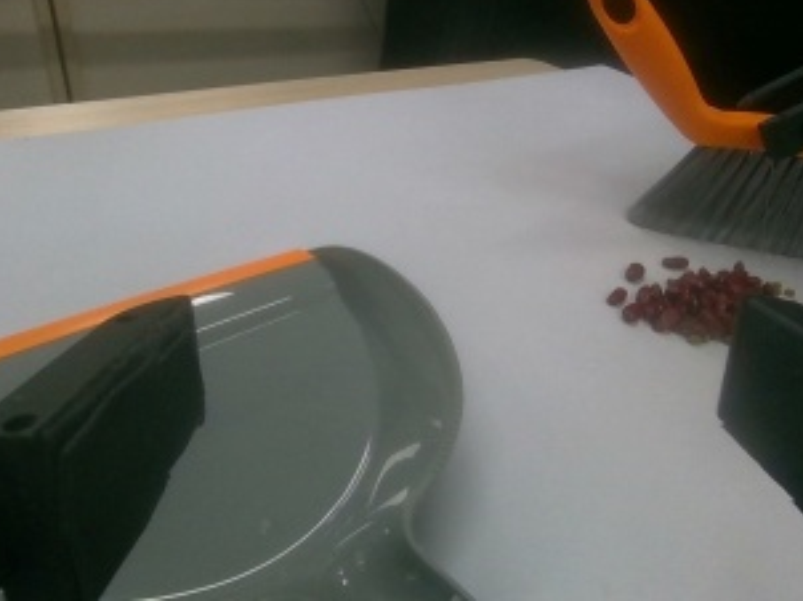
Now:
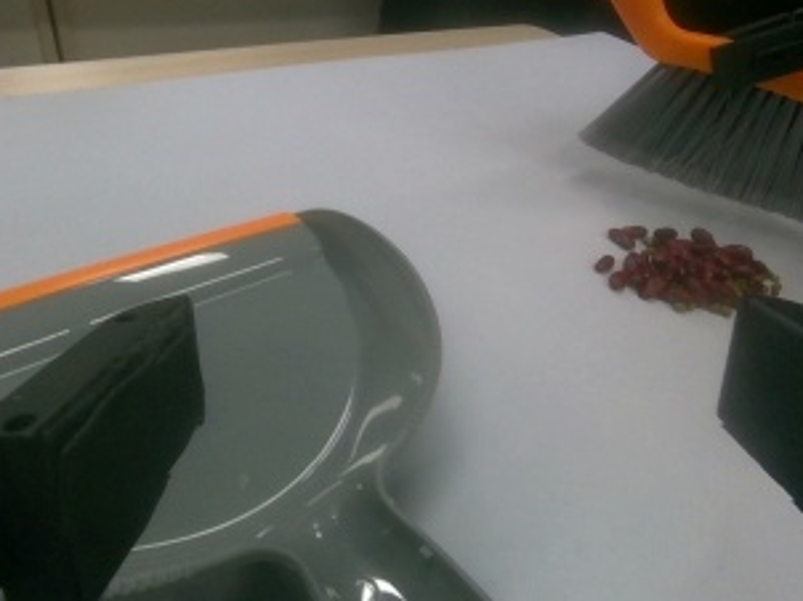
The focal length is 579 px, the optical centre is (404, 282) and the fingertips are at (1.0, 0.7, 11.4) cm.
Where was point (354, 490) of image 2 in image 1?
[382, 535]
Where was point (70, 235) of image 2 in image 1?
[79, 276]
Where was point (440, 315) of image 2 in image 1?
[457, 354]
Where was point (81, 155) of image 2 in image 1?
[92, 196]
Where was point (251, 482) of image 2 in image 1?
[272, 527]
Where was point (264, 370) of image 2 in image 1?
[279, 414]
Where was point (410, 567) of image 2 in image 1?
out of view
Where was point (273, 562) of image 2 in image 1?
out of view
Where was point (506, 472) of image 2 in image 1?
[531, 512]
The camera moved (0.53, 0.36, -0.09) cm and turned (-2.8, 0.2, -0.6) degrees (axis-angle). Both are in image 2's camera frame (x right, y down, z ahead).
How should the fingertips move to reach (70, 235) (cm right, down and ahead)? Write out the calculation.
Same point in image 1: (79, 276)
Lens distortion: small
Corrected for the turn = (79, 276) rotated by (2.8, -0.2, 0.6) degrees = (76, 244)
Disparity in y = 244 - 235 = 9 px, too small to triangulate
Depth: about 24.3 cm
Right of the camera: about -14.2 cm
Down from the camera: about -2.0 cm
Offset = (right, down, depth) - fingertips = (-14.2, -2.0, 24.3) - (1.0, 0.7, 11.4) = (-15.2, -2.7, 12.9) cm
Is that point where the fingertips would close? no
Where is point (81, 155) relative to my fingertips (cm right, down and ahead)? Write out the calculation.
Same point in image 1: (92, 196)
Lens distortion: small
Corrected for the turn = (92, 196) rotated by (2.8, -0.2, 0.6) degrees = (88, 163)
Disparity in y = 163 - 155 = 8 px, too small to triangulate
Depth: about 29.2 cm
Right of the camera: about -16.5 cm
Down from the camera: about -6.5 cm
Offset = (right, down, depth) - fingertips = (-16.5, -6.5, 29.2) - (1.0, 0.7, 11.4) = (-17.5, -7.2, 17.8) cm
Is that point where the fingertips would close? no
